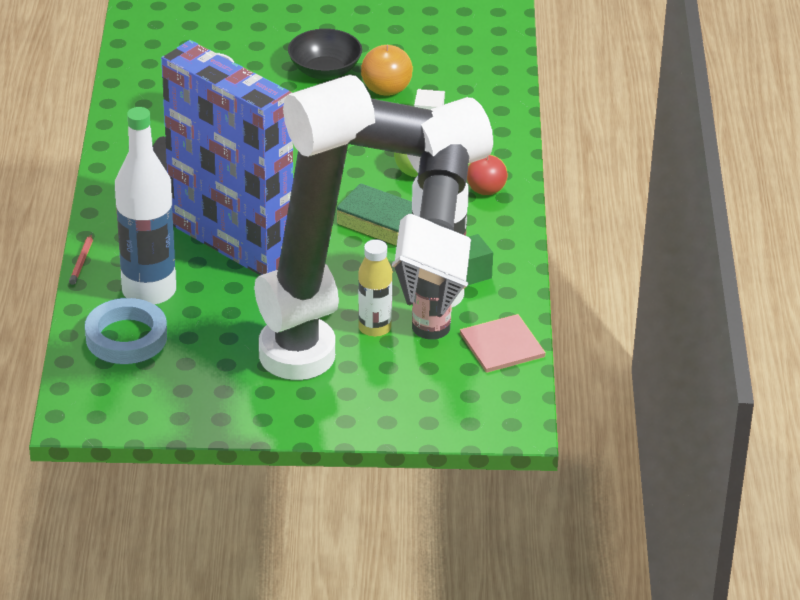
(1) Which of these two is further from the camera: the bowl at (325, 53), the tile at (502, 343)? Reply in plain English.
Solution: Of the bowl at (325, 53) and the tile at (502, 343), the one with the larger depth is the bowl.
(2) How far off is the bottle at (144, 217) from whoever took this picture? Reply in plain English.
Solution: Measured from the camera, the bottle at (144, 217) is 3.52m away.
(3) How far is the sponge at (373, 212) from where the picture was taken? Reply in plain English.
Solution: The z-distance from the camera to the sponge at (373, 212) is 3.74m.
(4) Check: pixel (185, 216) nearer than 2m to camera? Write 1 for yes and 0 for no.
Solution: 0
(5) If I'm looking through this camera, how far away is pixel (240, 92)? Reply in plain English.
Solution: The camera is separated from pixel (240, 92) by 3.51m.
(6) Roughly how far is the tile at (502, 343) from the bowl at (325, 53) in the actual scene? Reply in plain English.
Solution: The distance from the tile at (502, 343) to the bowl at (325, 53) is 0.75m.
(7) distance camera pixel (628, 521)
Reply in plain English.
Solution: The z-distance from the camera to pixel (628, 521) is 4.53m.
